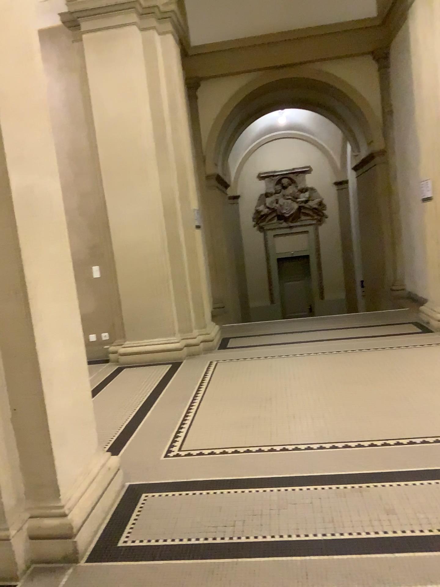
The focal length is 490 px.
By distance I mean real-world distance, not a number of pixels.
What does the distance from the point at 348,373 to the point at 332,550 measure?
2.57m

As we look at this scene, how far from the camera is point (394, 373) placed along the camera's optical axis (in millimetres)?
4418

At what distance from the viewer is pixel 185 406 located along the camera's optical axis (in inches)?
167

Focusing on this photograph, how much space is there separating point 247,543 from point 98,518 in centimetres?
78

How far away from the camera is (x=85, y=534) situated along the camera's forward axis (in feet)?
7.64

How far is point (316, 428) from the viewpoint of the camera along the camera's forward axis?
11.3 ft

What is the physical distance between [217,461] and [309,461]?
1.92ft

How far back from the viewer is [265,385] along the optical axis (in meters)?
4.59

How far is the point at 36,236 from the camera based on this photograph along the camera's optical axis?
238 cm

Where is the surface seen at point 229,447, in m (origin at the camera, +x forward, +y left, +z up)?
(3.32, -0.07, -1.09)

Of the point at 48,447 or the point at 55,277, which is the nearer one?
the point at 48,447

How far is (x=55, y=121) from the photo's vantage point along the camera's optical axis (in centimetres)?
263

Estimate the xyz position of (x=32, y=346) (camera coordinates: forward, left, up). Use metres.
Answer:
(2.27, 0.87, -0.28)

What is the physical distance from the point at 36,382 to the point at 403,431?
7.71 ft

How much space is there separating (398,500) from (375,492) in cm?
13

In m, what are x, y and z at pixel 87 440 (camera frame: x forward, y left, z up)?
(2.70, 0.73, -0.85)

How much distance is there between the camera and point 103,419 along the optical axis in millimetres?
4086

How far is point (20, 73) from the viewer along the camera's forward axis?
2240 mm

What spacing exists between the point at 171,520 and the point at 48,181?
1.84 m
